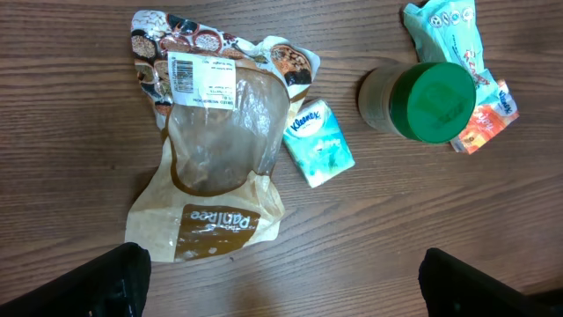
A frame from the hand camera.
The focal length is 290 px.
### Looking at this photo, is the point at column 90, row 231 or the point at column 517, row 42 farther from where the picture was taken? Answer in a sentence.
That would be the point at column 517, row 42.

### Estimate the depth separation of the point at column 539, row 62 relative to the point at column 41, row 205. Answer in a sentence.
It's 0.085 metres farther away.

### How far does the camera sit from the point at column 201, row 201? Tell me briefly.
Close to 0.245 metres.

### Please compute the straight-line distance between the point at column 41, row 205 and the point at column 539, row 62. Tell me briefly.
approx 0.563 metres

